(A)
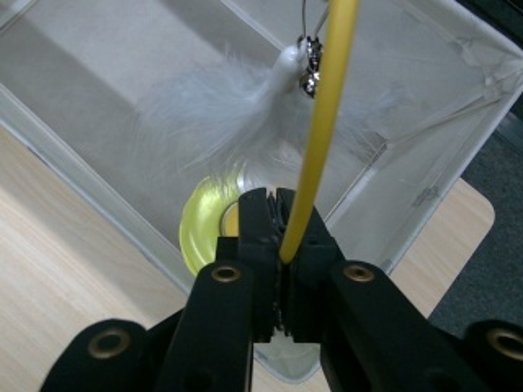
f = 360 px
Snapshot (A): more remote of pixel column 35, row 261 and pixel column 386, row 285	Pixel column 35, row 261
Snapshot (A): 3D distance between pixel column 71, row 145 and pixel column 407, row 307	42.5 cm
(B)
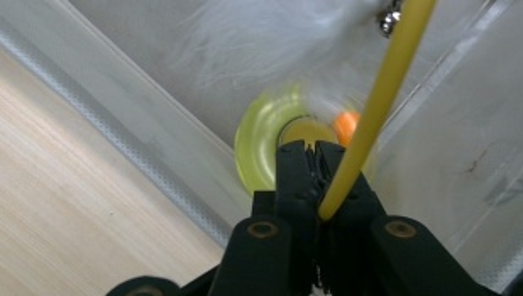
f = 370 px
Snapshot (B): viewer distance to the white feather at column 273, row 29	29.1 cm
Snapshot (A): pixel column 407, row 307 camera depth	6.4 cm
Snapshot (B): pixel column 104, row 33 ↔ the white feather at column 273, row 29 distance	13.6 cm
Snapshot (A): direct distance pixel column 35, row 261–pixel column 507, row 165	131.3 cm
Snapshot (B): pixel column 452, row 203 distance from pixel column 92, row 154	27.2 cm
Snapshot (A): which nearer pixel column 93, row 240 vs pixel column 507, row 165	Pixel column 93, row 240
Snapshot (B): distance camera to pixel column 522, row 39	20.6 cm
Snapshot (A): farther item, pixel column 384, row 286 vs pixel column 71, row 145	Pixel column 71, row 145
